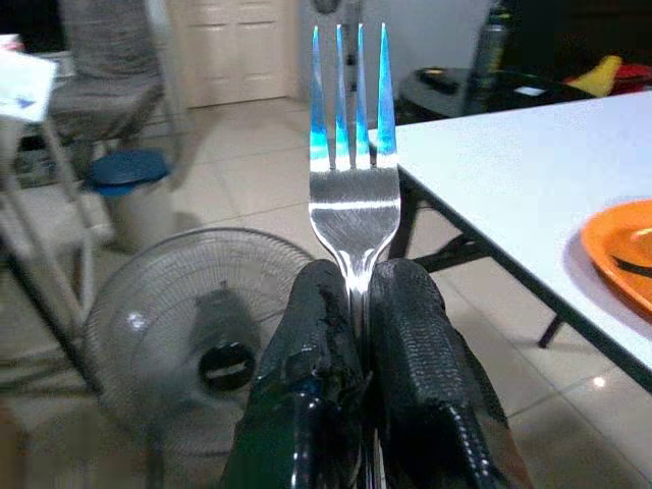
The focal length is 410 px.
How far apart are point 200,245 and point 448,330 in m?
0.622

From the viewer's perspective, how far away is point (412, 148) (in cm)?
49.8

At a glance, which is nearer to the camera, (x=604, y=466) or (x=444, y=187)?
(x=444, y=187)

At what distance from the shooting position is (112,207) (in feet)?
3.906

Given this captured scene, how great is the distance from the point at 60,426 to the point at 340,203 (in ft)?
3.414

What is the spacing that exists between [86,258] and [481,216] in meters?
1.204

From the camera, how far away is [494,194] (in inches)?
16.38

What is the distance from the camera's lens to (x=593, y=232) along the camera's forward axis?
336 mm

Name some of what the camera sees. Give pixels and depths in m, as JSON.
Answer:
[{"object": "metal fork", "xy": [355, 187], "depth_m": 0.112}]

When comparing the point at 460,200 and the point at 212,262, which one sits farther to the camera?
the point at 212,262

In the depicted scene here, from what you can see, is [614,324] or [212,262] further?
[212,262]

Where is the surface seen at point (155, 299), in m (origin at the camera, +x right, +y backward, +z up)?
(-0.262, -0.635, -0.089)

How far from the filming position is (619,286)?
0.292 metres

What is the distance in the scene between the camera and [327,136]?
0.129 m

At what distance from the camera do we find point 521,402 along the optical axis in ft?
2.974

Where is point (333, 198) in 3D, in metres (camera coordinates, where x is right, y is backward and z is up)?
(0.002, -0.112, 0.012)

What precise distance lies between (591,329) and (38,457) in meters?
1.016

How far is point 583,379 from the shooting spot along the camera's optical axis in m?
0.961
